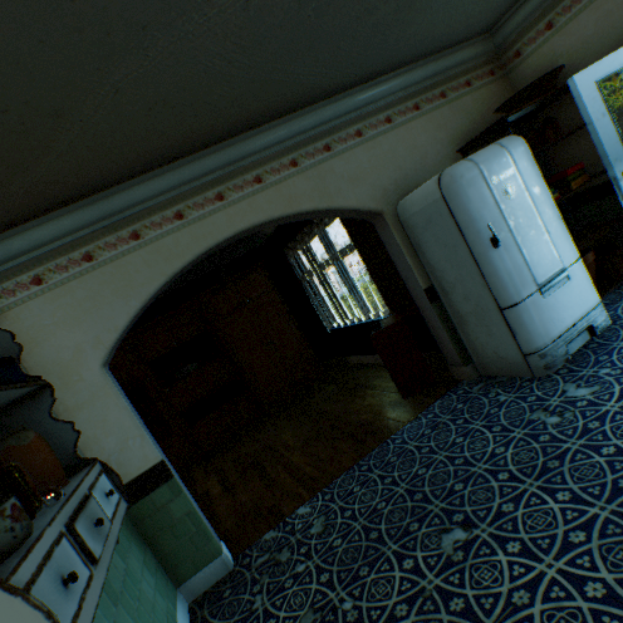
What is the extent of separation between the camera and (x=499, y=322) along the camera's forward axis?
12.3 ft

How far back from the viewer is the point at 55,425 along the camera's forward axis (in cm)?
192

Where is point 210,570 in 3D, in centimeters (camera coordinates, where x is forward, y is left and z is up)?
(320, 85, -219)

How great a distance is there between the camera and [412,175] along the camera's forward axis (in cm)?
440

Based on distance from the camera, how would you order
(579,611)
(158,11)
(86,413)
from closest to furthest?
(579,611) < (158,11) < (86,413)

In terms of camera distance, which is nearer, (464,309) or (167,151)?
(167,151)

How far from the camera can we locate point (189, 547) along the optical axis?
3.18m

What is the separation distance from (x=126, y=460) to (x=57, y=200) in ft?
6.68

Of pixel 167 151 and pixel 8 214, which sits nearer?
pixel 8 214

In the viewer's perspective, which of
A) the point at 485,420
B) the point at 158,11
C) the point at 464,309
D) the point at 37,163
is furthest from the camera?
the point at 464,309

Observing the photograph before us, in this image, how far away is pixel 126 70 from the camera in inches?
86.4

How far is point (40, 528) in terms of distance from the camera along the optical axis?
3.77 feet

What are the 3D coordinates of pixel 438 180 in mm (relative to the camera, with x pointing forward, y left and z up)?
(3619, -1109, 1124)

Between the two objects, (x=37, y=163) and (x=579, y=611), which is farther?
(x=37, y=163)

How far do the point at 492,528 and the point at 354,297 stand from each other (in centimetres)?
474

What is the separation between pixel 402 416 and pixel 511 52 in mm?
4306

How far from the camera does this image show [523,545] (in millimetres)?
2070

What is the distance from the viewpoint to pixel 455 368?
4491 mm

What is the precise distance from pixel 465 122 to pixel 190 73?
11.1 ft

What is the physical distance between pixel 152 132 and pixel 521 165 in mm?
3118

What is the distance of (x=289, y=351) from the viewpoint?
7.62 m

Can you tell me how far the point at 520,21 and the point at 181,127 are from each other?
3.95 meters

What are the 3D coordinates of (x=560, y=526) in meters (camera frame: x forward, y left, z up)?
(2.07, -1.32, -1.15)
